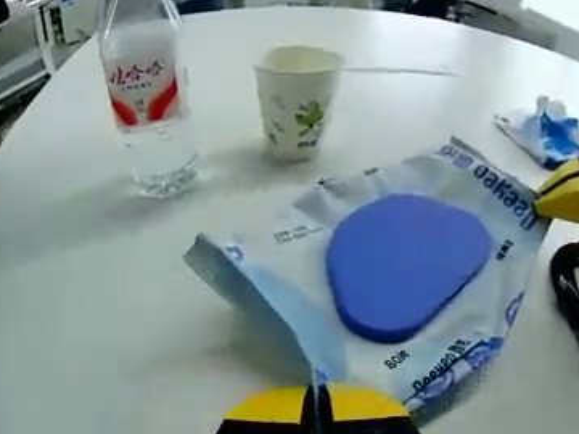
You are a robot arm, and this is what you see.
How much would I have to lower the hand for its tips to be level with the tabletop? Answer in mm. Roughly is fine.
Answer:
about 36 mm
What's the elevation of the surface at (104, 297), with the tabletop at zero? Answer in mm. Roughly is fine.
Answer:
about 0 mm
